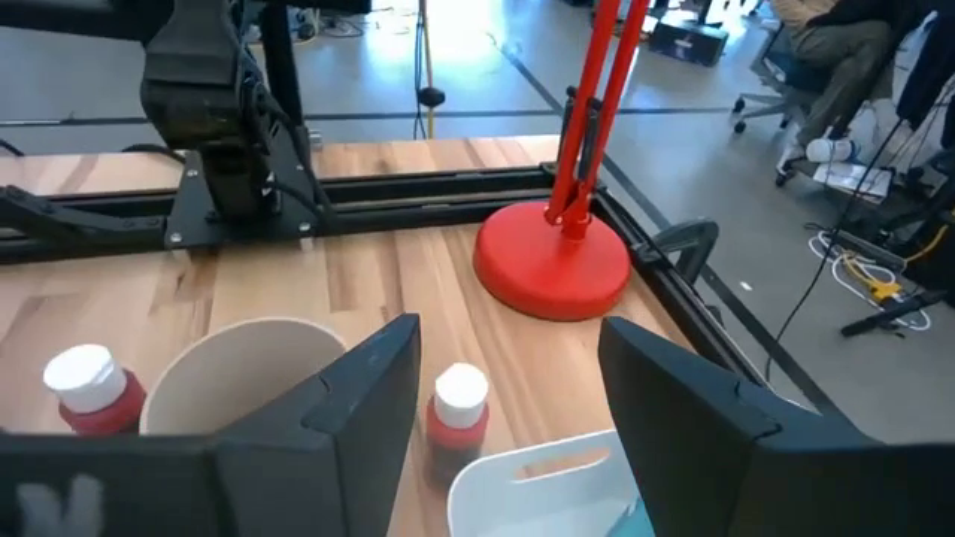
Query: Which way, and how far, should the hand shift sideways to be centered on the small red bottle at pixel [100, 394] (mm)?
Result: I'd say 192 millimetres to the left.
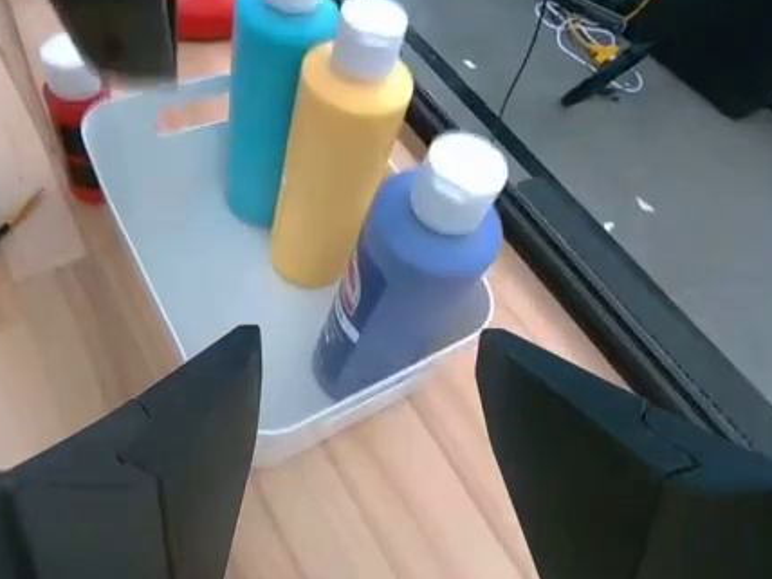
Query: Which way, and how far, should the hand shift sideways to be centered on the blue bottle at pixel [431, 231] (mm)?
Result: I'd say 25 millimetres to the right.
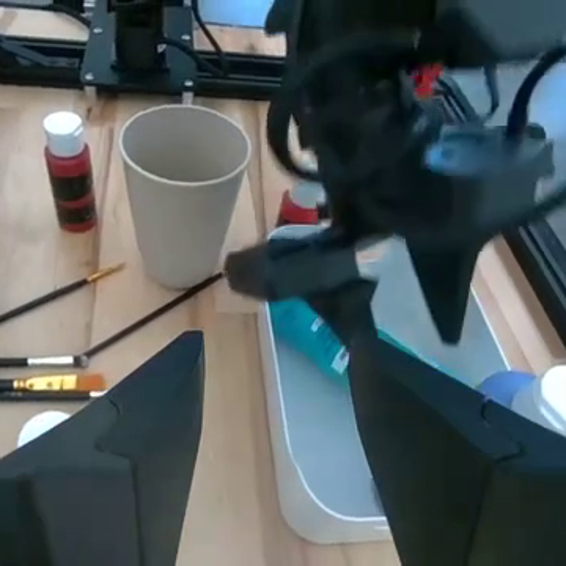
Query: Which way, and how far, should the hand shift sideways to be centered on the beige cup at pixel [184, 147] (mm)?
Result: I'd say 50 millimetres to the left.
